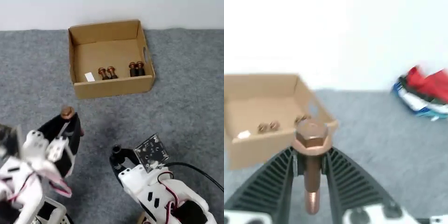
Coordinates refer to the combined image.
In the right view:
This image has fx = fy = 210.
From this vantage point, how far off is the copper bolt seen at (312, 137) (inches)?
4 inches
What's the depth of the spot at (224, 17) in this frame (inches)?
16 inches
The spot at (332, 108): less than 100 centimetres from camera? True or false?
True
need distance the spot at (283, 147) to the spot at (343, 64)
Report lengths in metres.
0.34 metres
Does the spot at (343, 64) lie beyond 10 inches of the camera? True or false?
True
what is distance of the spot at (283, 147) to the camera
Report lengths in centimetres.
36 centimetres
